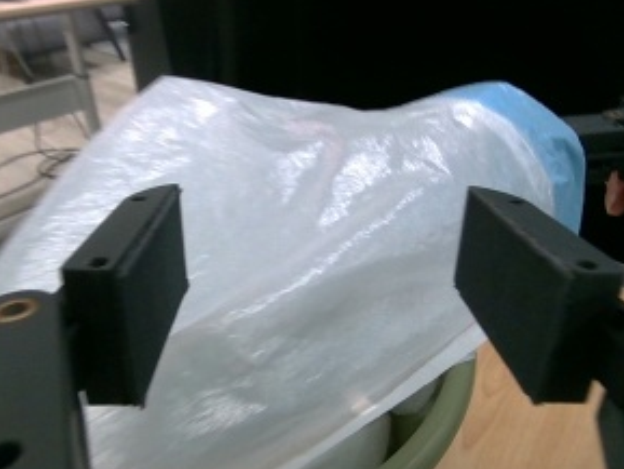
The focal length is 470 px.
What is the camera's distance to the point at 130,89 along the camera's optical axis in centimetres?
290.3

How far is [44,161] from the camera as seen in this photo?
2083 millimetres

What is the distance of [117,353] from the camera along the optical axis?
73 mm

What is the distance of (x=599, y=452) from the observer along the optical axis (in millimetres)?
357

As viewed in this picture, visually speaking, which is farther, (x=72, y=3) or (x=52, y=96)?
(x=52, y=96)

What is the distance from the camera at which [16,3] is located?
1.322 meters

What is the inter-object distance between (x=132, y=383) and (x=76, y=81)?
2102 millimetres

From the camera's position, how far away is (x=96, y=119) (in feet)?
6.463

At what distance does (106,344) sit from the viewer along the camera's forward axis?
7.2 cm

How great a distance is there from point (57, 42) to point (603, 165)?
2.965 metres

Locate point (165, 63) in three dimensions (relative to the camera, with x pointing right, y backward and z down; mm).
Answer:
(-579, -1818, -671)

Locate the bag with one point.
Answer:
(292, 191)

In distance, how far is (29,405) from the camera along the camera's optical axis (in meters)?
0.051

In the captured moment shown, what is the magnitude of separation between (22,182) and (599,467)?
2.165m

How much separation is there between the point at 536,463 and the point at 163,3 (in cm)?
167.8

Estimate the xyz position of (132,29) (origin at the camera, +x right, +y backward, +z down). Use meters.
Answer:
(-0.748, -1.914, -0.854)

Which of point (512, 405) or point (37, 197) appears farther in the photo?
point (37, 197)

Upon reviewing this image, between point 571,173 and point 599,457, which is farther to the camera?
point 599,457
